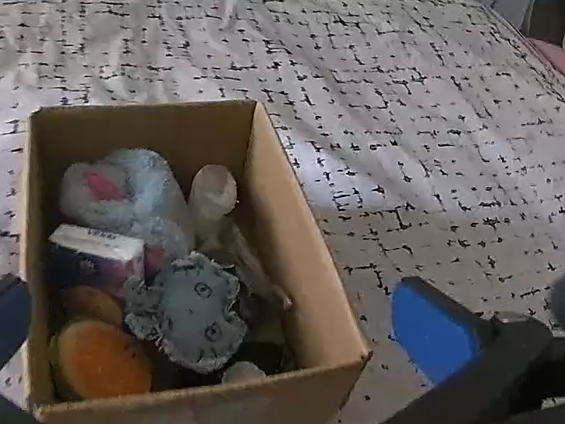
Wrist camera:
> If this photo were flipped vertically, top to bottom, would the orange sponge be on the right or left side of the denim-blue soft toy?
Left.
> If this photo were rotated 90 degrees clockwise, would the fluffy blue plush end up nearer the bottom or top?
Top.
> If you rotated this photo by 180 degrees, would the fluffy blue plush be the lower of the two, compared with the denim-blue soft toy?
Yes.
> Pulling the tissue pack to centre it in the picture: is the leading edge its right or left side?
Right.
> In this photo, which way should my eyes move to go from the tissue pack to the denim-blue soft toy, right or left?
Right.
